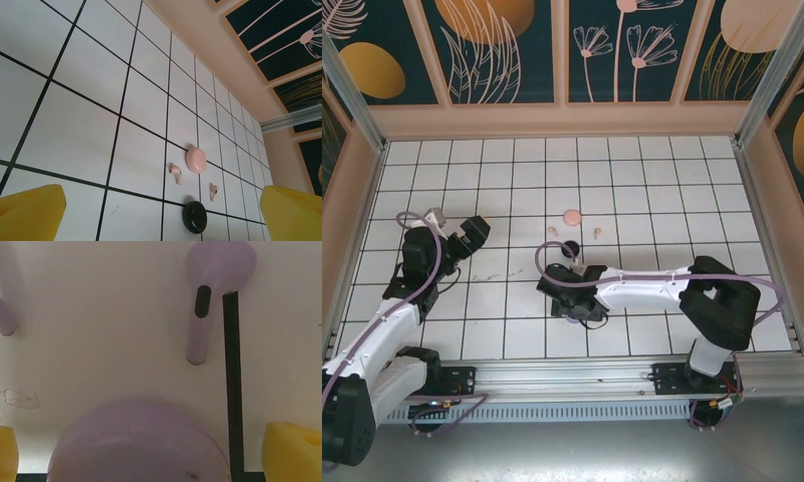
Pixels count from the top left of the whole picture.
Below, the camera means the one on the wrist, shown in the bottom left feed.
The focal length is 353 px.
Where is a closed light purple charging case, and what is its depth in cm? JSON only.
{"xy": [139, 465], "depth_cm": 8.8}
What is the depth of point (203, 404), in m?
0.098
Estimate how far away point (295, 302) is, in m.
0.089
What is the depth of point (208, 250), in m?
0.082
